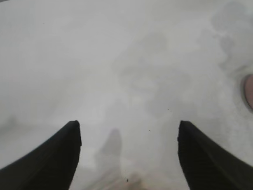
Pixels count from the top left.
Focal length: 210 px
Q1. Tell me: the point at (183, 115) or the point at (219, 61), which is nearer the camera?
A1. The point at (183, 115).

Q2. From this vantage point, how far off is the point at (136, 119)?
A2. Approx. 25.8 centimetres.

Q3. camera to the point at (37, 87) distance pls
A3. Approx. 24.1 centimetres.

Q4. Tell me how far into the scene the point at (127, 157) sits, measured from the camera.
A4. Approx. 24.2 centimetres.

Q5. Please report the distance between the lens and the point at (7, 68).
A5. Approx. 23.8 centimetres.

